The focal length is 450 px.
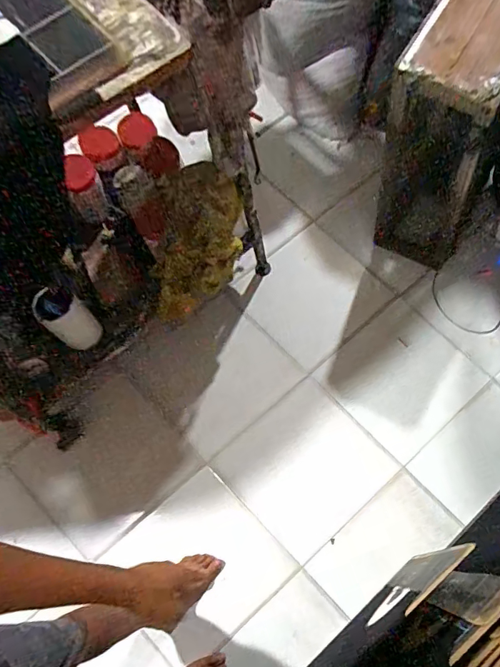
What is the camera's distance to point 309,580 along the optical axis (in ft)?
3.599

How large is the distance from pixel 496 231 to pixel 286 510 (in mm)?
1212

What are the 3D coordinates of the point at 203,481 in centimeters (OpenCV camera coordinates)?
(-12.4, 43.5, 126.3)

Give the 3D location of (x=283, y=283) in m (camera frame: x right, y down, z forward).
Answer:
(0.130, -0.133, 1.555)

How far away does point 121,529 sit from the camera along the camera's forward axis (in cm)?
128.1

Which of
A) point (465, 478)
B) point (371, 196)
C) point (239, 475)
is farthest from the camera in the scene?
point (371, 196)

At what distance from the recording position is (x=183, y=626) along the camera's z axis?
3.590 ft

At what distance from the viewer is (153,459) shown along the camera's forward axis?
1.387 metres

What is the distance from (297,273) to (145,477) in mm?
807

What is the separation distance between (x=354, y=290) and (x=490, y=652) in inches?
45.94

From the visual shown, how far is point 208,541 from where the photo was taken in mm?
1189

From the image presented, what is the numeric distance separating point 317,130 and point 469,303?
0.881m

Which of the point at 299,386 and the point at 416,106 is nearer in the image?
the point at 416,106

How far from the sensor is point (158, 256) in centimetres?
136.3

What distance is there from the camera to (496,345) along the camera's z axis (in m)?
1.336

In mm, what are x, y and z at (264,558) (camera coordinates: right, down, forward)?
(40, 630, 1151)

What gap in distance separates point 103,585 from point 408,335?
1.190 m

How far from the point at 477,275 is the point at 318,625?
121.9 centimetres

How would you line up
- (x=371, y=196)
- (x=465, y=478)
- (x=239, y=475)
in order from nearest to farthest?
(x=465, y=478), (x=239, y=475), (x=371, y=196)

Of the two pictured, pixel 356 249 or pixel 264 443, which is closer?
pixel 264 443

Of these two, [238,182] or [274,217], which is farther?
[274,217]

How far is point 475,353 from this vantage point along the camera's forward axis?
1332 millimetres

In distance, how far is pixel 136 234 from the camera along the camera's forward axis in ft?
4.620
